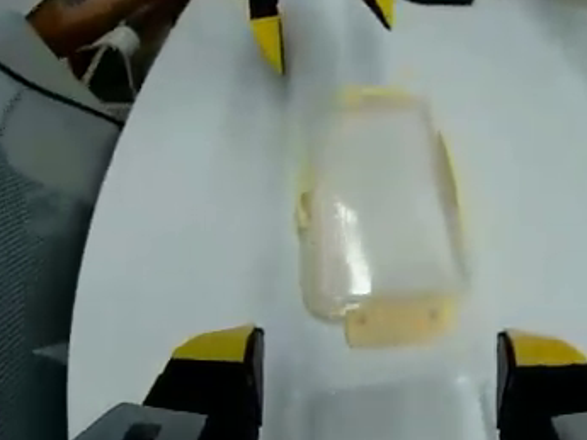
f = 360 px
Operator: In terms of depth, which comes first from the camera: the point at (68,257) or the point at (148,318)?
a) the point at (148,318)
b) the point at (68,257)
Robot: a
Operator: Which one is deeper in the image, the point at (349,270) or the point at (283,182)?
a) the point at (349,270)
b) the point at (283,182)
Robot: b
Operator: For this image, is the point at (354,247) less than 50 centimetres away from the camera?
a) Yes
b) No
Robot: a
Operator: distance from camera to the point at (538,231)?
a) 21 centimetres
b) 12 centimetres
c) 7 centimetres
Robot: a
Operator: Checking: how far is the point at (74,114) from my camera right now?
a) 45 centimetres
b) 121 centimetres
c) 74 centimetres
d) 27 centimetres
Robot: d
